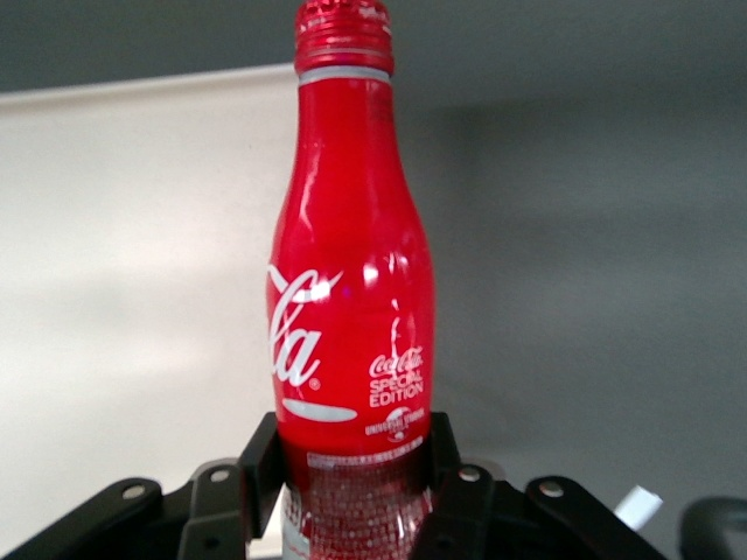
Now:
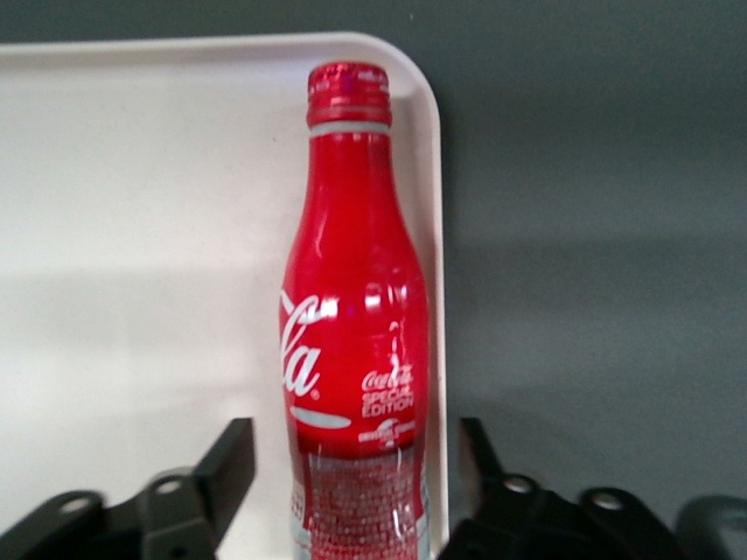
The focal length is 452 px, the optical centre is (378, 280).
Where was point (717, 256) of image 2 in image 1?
[601, 211]
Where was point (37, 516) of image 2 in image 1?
on the gripper
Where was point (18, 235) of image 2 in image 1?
[56, 230]
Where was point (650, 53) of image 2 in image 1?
[537, 53]
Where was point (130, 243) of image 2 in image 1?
[142, 230]
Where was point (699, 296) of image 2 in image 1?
[589, 244]
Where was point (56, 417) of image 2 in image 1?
[97, 368]
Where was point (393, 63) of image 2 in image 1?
hidden
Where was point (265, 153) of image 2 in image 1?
[240, 154]
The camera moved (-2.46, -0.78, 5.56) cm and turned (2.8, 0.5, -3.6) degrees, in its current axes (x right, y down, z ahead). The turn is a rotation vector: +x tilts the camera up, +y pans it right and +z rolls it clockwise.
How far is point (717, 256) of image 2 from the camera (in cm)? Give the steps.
Same point in image 1: (601, 211)
Lens distortion: small
Without the rotation = (601, 211) rotated by (-2.8, -0.5, 3.6) degrees = (598, 248)
Disparity in x = 598 − 717 = -119 px
Pixels from centre = 598 − 378 = 220 px
Depth = (focal length × move right − pixels from centre × move ahead) / disparity = (452 × (-2.46) − 220 × 5.56) / (-119) = (-1111.92 − 1223.2) / (-119) = -2335.12 / (-119) = 19.6 cm
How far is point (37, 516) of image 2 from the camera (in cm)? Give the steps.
Same point in image 1: it moves with the camera, so can't triangulate
Depth by eye ≈ 9.3 cm
